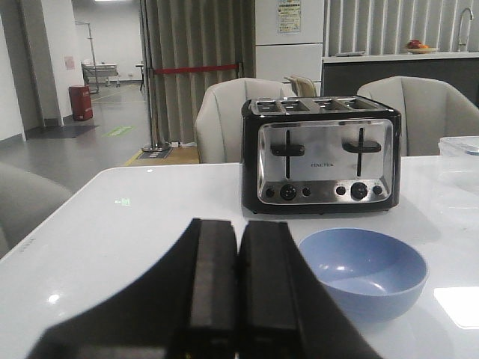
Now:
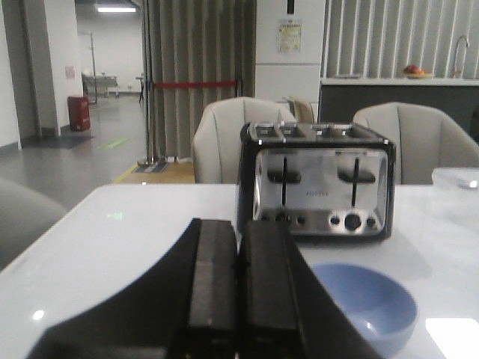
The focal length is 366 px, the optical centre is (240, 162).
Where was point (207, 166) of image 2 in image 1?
[210, 147]
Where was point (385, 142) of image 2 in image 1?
[390, 110]
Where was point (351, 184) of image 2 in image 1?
[356, 154]
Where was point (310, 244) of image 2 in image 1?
[316, 214]
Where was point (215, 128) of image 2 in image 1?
[217, 109]
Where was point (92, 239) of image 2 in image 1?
[99, 219]
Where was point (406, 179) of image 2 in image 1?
[412, 151]
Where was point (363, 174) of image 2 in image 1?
[368, 143]
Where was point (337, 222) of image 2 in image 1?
[343, 192]
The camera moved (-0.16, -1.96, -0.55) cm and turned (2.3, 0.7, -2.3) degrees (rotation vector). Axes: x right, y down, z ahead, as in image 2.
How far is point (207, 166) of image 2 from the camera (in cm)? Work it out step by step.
Match in image 1: (210, 147)
Lens distortion: small
With the camera's turn undone = (210, 147) rotated by (-2.3, -0.7, 2.3) degrees = (206, 160)
Shift in y = 160 - 166 = -6 px, too small to triangulate
Estimated depth ~ 143.1 cm
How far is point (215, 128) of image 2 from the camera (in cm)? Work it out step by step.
Match in image 1: (217, 109)
Lens distortion: small
With the camera's turn undone = (217, 109) rotated by (-2.3, -0.7, 2.3) degrees = (214, 123)
Shift in y = 123 - 128 = -5 px, too small to triangulate
Estimated depth ~ 153.1 cm
